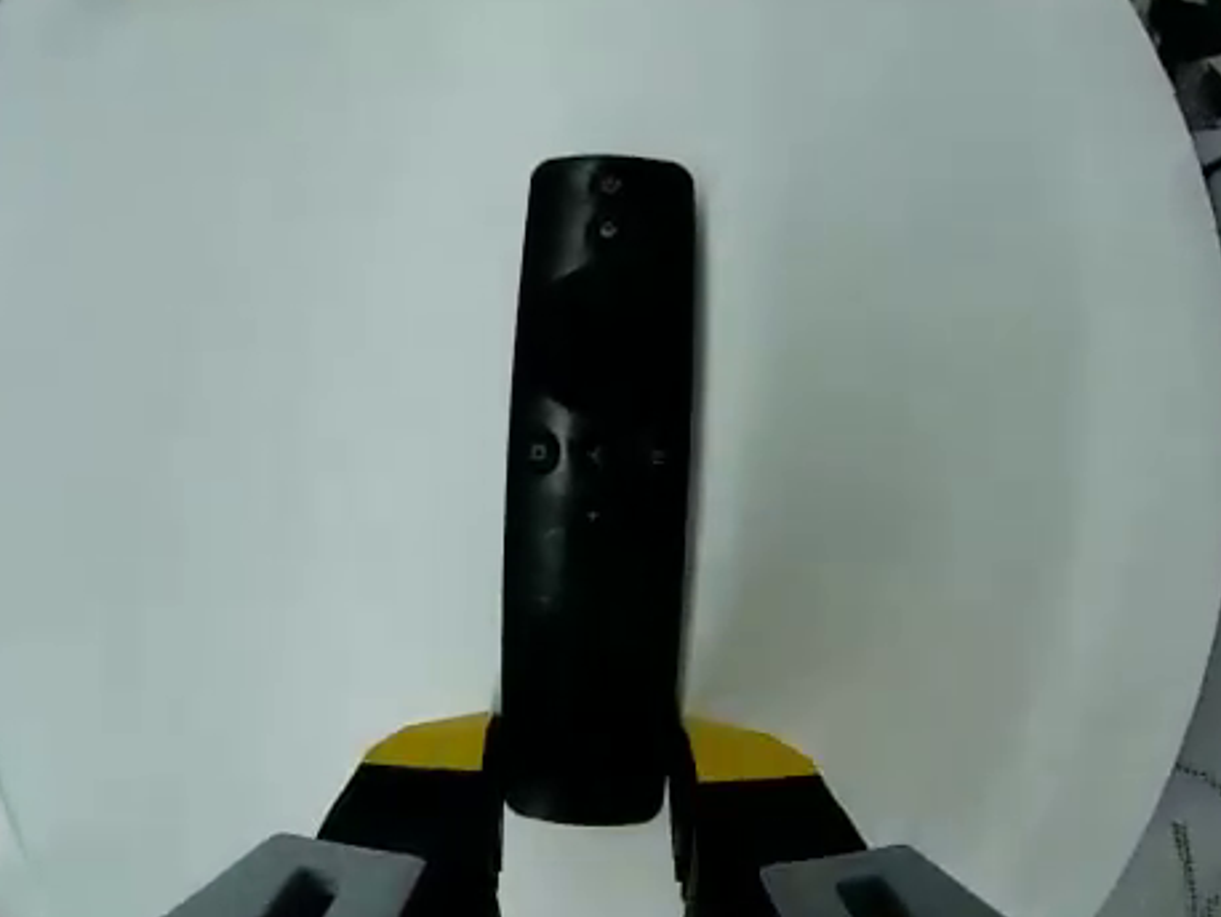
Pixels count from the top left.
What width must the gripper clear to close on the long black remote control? About 0.035 m.
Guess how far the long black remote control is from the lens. About 0.111 m.
